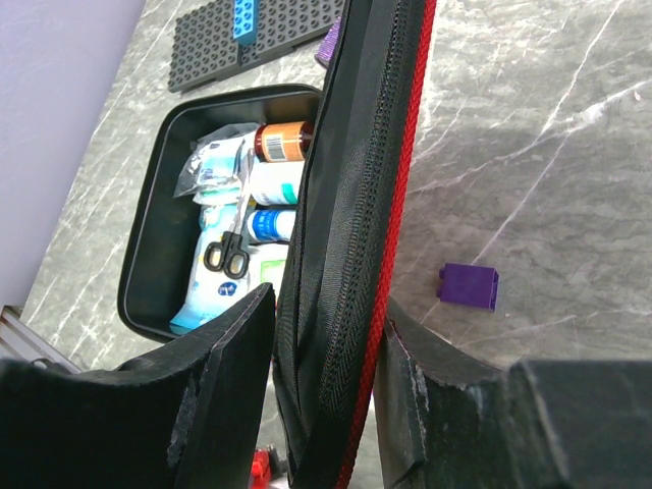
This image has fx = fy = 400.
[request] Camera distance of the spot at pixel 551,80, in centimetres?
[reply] About 34.9 centimetres.
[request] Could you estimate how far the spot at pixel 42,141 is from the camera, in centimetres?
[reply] Depth: 67.0 centimetres.
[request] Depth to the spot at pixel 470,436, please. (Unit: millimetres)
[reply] The camera is 46 millimetres from the spot at pixel 470,436.
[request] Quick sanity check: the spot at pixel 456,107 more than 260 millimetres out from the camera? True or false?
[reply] true
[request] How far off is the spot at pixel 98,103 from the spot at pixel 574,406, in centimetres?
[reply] ~87.3 centimetres
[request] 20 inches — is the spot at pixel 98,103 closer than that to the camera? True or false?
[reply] false
